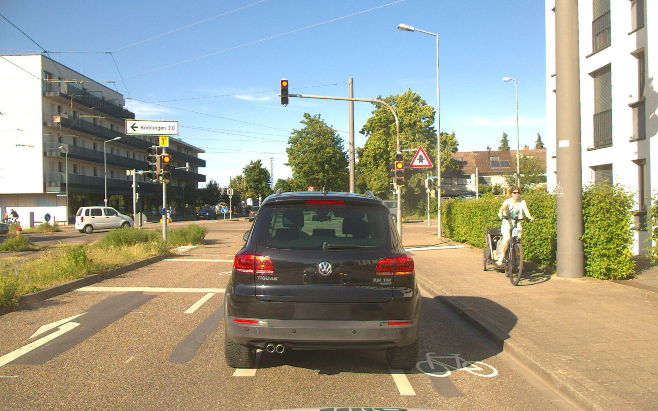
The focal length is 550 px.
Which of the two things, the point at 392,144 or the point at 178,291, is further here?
the point at 392,144

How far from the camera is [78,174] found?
62.7 m

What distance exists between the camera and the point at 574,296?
850cm

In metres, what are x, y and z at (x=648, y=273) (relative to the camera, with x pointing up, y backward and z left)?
(-1.29, -10.60, -6.02)

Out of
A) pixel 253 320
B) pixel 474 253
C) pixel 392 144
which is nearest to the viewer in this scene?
pixel 253 320

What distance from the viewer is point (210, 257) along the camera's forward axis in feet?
53.8

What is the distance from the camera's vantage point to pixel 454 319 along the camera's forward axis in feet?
25.5

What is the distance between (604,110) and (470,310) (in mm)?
12113

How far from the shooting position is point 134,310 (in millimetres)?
8131

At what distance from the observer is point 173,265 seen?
1426 centimetres

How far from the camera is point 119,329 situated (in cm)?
685

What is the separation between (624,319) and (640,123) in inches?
400

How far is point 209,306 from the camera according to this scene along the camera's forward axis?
8.48 m

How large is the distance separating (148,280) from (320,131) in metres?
57.4

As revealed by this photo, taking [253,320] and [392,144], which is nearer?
[253,320]

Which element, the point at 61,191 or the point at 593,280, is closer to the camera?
the point at 593,280

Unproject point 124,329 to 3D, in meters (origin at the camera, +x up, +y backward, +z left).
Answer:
(-1.51, -6.88, 2.61)

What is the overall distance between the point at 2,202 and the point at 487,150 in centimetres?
5981

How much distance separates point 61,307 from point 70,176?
5837 centimetres

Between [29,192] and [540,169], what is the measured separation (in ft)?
176

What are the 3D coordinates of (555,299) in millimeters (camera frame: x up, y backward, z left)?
(-1401, -8338, -3326)

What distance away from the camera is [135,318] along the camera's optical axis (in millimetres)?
7389

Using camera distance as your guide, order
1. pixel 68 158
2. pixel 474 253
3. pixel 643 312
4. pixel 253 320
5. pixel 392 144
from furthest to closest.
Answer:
1. pixel 68 158
2. pixel 392 144
3. pixel 474 253
4. pixel 643 312
5. pixel 253 320
